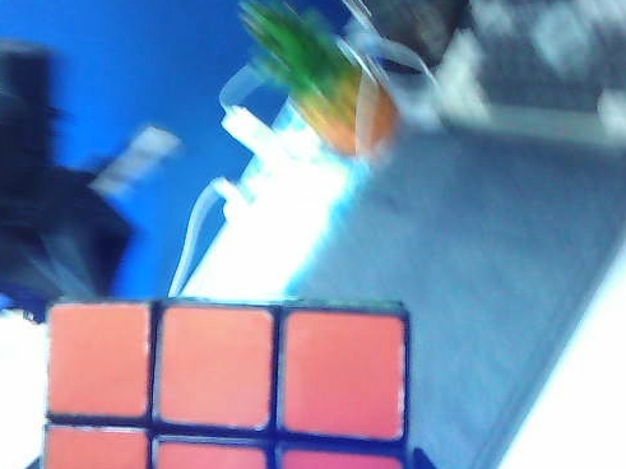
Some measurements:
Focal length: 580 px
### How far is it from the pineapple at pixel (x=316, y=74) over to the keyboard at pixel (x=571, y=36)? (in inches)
Estimated: 9.7in.

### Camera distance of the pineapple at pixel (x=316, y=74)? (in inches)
I'd estimate 24.9in.

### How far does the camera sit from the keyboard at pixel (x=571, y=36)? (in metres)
It's roughly 0.541m from the lens.

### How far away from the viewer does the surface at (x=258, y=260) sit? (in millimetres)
It's roughly 729mm from the lens.

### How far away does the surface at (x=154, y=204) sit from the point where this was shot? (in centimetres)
75.1cm or so.

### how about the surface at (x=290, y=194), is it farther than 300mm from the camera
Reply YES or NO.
YES

